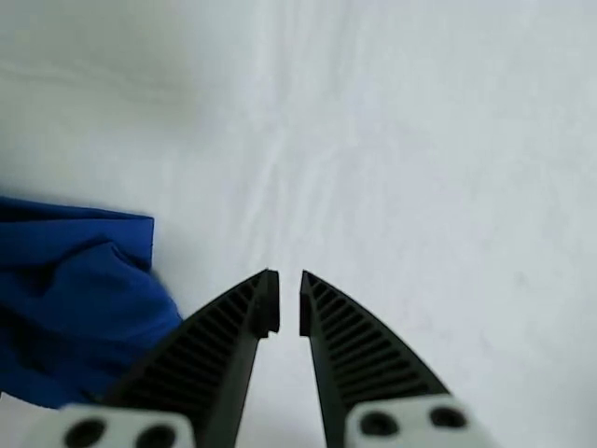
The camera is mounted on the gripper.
> distance camera the point at (311, 314)
Measure in mm.
around 116 mm
> distance camera the point at (395, 21)
Measure in mm.
around 149 mm
> distance camera the point at (583, 109)
Measure in mm.
around 162 mm
